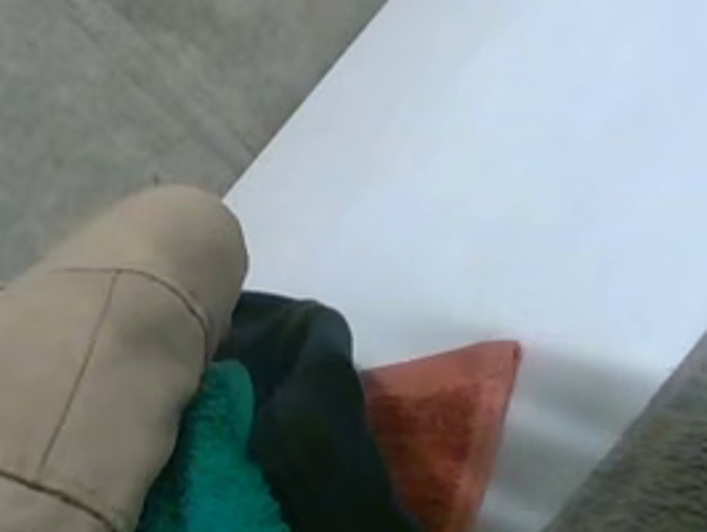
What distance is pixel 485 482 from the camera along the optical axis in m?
0.276

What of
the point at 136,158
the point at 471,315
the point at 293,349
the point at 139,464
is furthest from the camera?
the point at 136,158

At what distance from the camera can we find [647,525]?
0.230m

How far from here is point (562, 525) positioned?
24.8 cm

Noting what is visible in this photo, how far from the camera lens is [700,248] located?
0.280m

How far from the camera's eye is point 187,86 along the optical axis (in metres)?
0.615

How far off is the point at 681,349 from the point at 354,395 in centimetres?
8.2

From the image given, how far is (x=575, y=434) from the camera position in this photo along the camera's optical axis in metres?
0.266

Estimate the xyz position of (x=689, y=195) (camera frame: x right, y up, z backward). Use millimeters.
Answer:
(93, 20, -297)

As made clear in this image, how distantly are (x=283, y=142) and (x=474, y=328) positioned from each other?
31.4 centimetres

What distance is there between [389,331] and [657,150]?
107 mm

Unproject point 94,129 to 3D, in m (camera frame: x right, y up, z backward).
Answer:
(-0.150, 0.079, -0.593)

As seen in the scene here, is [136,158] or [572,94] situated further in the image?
[136,158]

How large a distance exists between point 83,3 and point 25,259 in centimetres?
15.0

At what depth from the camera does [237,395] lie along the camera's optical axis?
0.847 ft

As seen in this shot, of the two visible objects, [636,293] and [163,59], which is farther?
[163,59]

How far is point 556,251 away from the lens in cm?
32.6

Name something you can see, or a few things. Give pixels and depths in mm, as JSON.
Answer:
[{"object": "orange cloth", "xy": [447, 421], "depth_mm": 299}]
